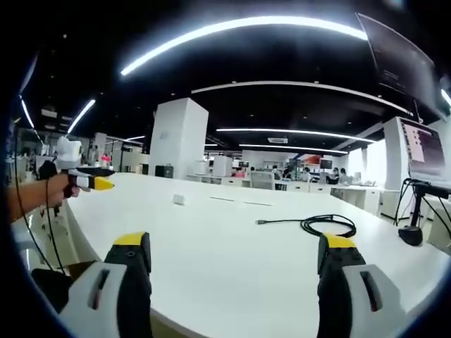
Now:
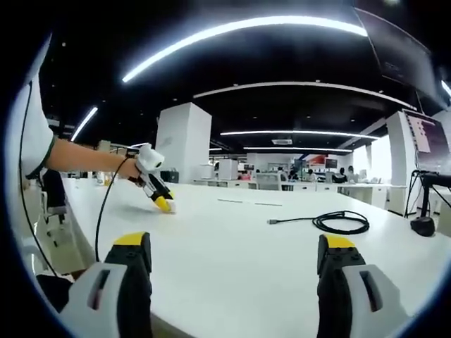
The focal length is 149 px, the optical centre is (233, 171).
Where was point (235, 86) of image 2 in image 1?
[233, 83]
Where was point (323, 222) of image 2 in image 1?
[311, 225]
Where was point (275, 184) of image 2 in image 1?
[269, 183]
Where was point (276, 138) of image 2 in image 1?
[272, 136]
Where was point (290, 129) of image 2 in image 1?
[286, 128]
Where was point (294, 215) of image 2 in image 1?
[284, 216]
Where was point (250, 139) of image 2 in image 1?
[246, 136]
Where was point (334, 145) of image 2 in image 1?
[330, 146]
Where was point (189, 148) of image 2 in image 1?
[184, 143]
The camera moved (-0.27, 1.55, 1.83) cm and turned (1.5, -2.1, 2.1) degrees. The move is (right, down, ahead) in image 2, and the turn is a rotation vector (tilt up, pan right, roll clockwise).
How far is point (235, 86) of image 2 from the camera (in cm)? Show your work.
Same point in image 1: (233, 83)
Lens distortion: too large to triangulate
Depth by eye ~ 269.9 cm
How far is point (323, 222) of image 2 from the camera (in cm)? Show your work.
Same point in image 1: (311, 225)
Lens distortion: too large to triangulate
Depth by eye ~ 33.9 cm
